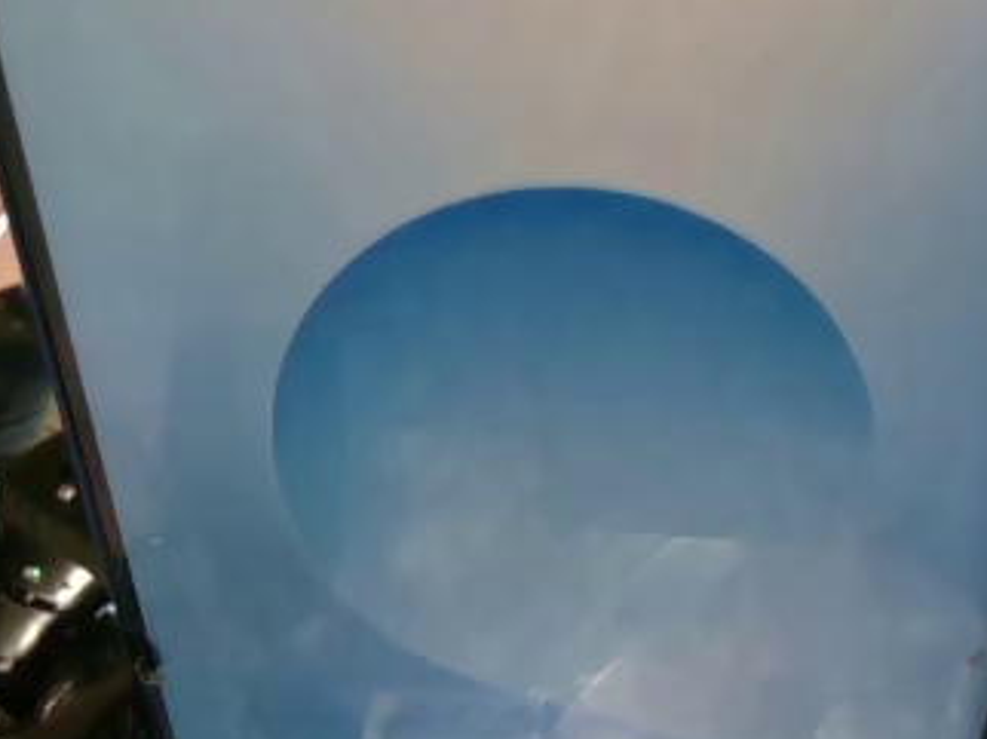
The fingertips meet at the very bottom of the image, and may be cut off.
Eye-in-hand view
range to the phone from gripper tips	57 millimeters.
